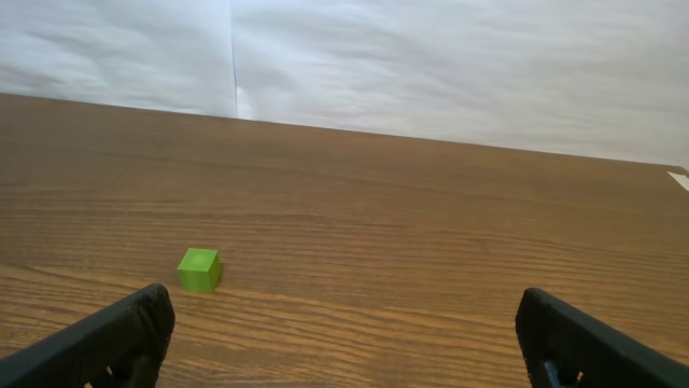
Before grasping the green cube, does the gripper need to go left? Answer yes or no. yes
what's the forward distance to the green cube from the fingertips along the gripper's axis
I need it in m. around 0.163 meters
